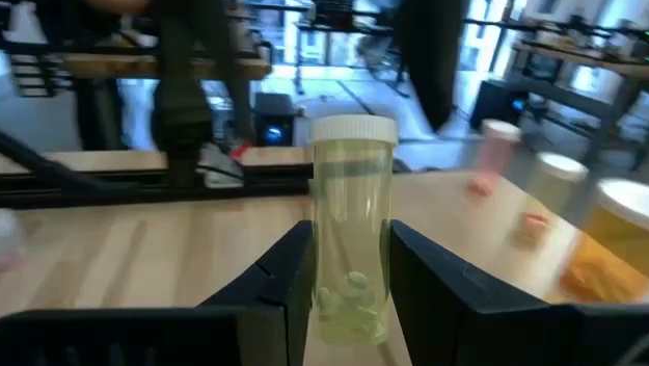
farther one between the surface at (364,31) and the white cap at (354,129): The surface at (364,31).
measured depth of the surface at (573,105): 277.2 cm.
farthest of the surface at (188,292) and the surface at (293,188): The surface at (293,188).
